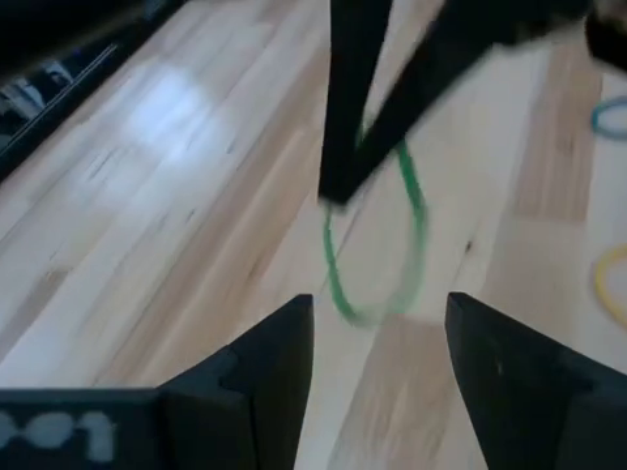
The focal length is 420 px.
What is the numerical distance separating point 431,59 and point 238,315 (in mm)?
201

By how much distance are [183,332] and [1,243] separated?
269mm

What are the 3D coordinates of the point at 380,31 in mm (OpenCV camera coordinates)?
(17, -51, 106)

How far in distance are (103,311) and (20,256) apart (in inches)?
5.77

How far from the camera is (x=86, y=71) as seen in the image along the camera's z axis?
1.928 ft

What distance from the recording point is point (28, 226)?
42.7 cm

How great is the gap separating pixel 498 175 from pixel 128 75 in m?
0.510

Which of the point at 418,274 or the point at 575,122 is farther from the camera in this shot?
the point at 575,122

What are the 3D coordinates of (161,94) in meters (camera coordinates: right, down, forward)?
(-0.175, -0.162, 0.503)

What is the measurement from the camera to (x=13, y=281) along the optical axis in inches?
14.90

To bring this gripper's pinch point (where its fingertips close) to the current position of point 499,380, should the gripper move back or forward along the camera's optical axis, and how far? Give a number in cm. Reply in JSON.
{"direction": "back", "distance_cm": 3.3}

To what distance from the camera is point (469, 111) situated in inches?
11.82

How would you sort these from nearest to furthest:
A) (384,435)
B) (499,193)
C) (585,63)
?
(384,435), (499,193), (585,63)

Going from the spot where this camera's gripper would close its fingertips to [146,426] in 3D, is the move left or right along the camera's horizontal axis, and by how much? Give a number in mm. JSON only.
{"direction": "left", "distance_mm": 32}

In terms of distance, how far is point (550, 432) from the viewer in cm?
6.0

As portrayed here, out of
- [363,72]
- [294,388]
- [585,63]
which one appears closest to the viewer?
[294,388]

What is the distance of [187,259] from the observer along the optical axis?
1.031 ft

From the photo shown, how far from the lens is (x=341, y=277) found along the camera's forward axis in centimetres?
25.3

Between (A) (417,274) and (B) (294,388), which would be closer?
(B) (294,388)

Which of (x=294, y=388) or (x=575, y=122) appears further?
(x=575, y=122)

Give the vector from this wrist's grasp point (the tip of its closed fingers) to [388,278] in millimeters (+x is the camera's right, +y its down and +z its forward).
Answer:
(25, 5, 132)

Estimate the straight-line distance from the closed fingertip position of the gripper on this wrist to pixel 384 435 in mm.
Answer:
110

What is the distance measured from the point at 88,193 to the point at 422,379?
14.44 inches

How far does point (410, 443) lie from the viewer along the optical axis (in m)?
0.184

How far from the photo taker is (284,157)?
0.347m

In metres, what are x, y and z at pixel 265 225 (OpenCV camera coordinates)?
(-0.033, -0.007, 0.305)

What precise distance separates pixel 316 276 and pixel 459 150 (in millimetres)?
128
